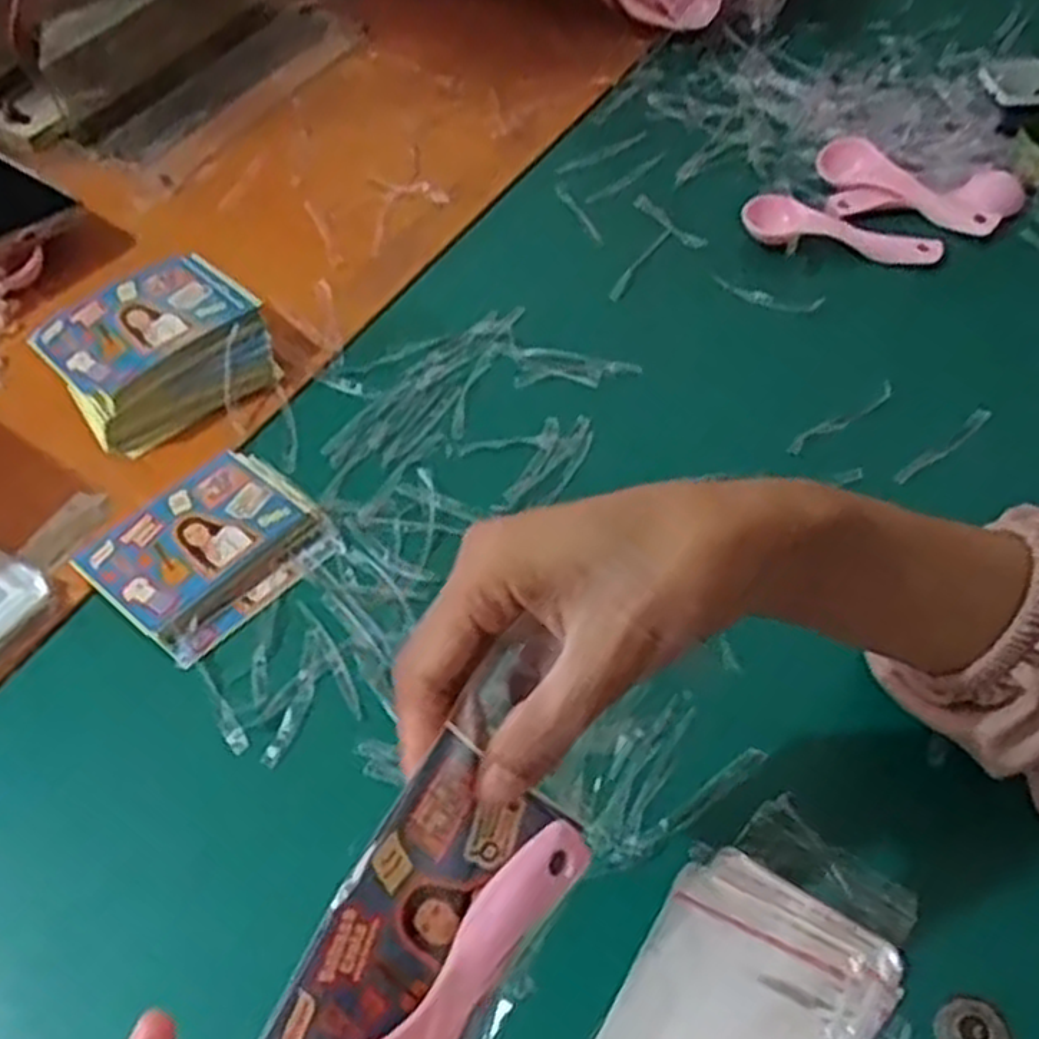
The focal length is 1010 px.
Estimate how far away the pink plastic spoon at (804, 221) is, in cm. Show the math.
Edges: (740, 211), (943, 258)
Physical size across the line of sight ≈ 12.0 cm
Apparent size = √((943 − 740)² + (258 − 211)²) = 208 px
Depth = focal length × physical size / apparent size = 1010 × 12.0 / 208 = 58.3 cm
